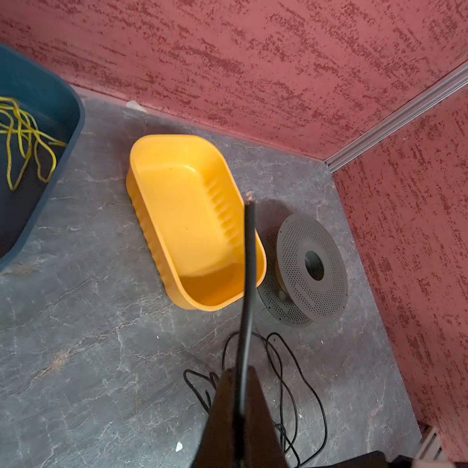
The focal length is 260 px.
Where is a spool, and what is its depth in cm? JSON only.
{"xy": [296, 250], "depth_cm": 47.7}
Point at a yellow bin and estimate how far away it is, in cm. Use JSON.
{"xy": [183, 194], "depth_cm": 44.9}
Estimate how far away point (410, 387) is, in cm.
71.2
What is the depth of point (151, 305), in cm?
35.7
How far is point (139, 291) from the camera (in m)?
0.352
